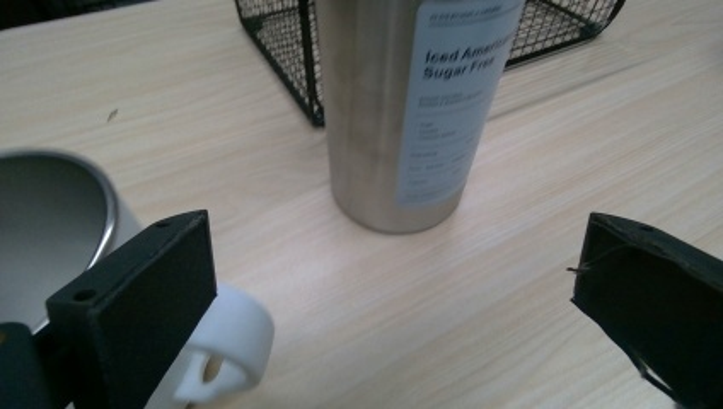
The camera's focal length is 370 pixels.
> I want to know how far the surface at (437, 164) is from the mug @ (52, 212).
15.8 cm
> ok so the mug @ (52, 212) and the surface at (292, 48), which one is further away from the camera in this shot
the surface at (292, 48)
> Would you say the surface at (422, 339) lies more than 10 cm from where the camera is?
yes
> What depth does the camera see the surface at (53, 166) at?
12.5 cm
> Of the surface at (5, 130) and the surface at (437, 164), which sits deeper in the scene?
the surface at (5, 130)
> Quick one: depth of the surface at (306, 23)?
22.1 cm
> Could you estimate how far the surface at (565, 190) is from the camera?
24.6 cm
